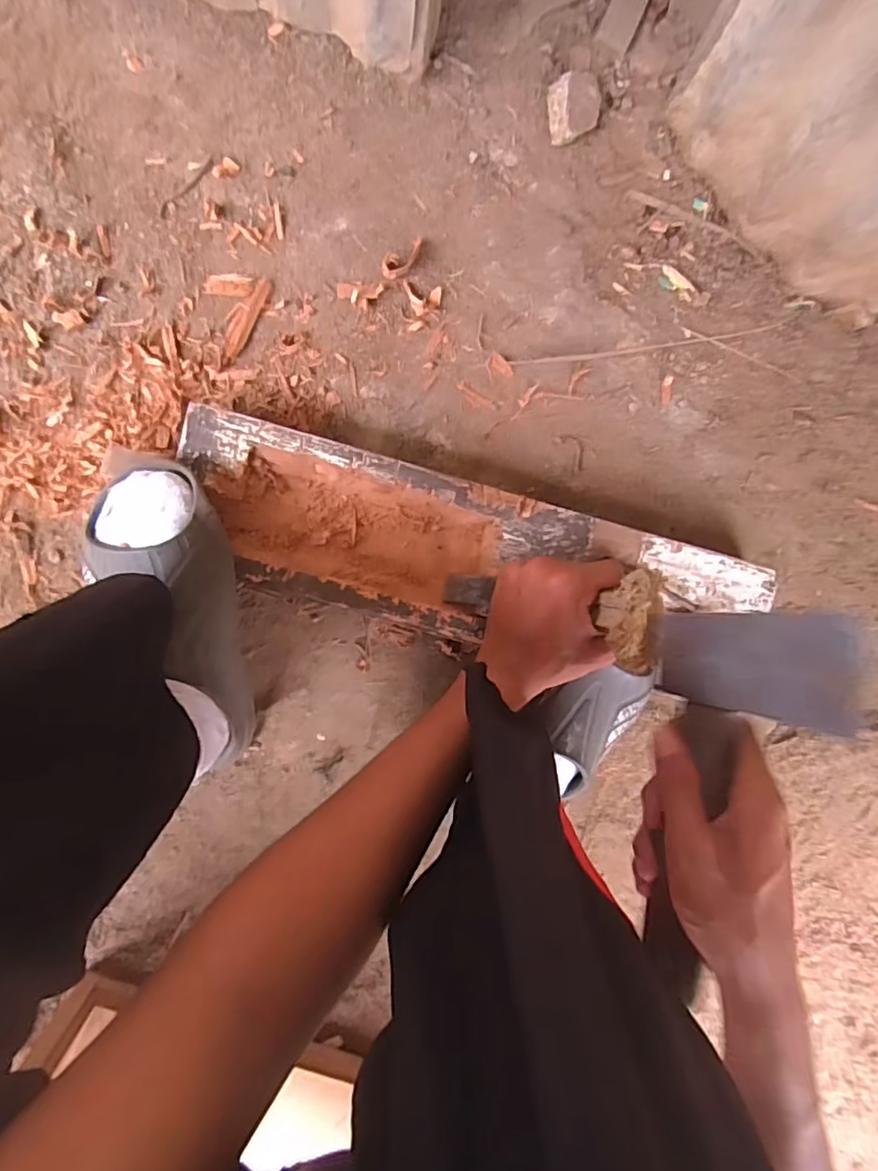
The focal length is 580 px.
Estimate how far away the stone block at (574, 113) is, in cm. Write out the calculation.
Opposite edges: (571, 70), (571, 143)
Real size ≈ 6.8 cm
Apparent size = 143 - 70 = 73 px
Depth = focal length × real size / apparent size = 580 × 6.8 / 73 = 54.0 cm
